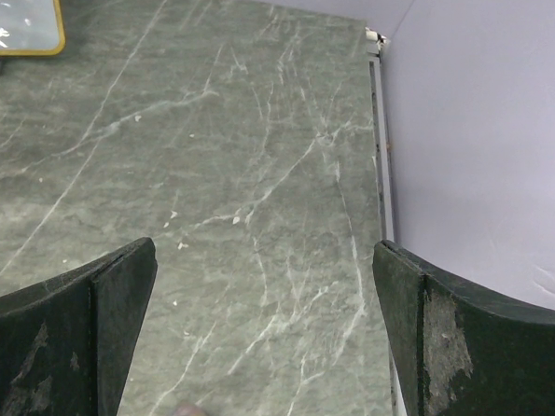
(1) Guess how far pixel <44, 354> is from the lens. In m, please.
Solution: 0.075
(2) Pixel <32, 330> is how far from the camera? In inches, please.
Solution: 2.8
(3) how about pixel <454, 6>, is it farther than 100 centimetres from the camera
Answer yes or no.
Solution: No.
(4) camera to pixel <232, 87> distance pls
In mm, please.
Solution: 535
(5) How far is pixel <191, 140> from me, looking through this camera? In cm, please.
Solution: 49.4
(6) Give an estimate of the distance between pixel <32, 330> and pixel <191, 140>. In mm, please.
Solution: 444
